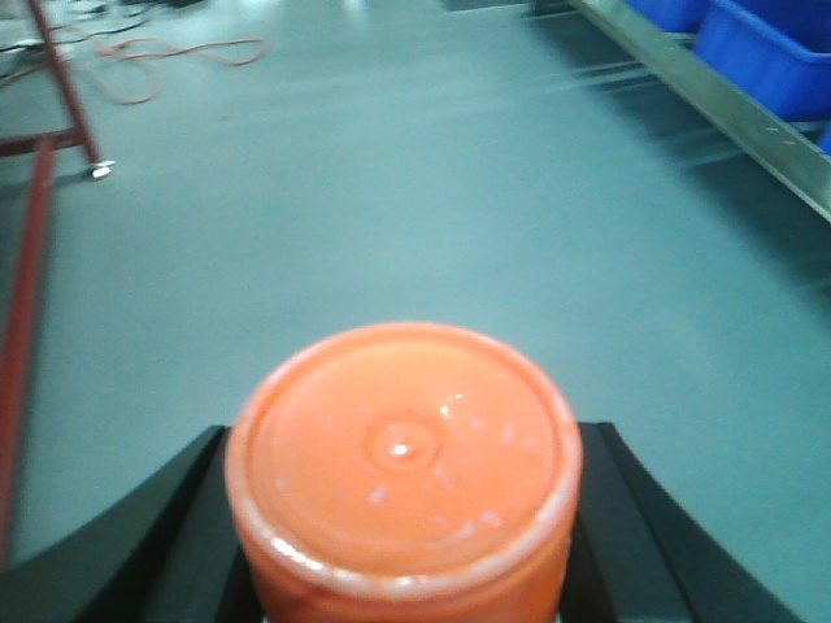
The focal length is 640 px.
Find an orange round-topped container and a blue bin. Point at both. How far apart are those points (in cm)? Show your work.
Orange round-topped container: pixel (405, 460), depth: about 10.0 cm
Blue bin: pixel (769, 46), depth: about 148.0 cm
Gap in the image plane: about 102.3 cm
Depth gap = 148.0 - 10.0 = 138.0 cm
Distance = sqrt(gap in the image plane^2 + depth gap^2) = sqrt(102.3^2 + 138.0^2) = 171.8 cm
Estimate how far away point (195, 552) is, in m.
0.100
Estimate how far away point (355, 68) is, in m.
2.205
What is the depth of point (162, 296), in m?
1.496
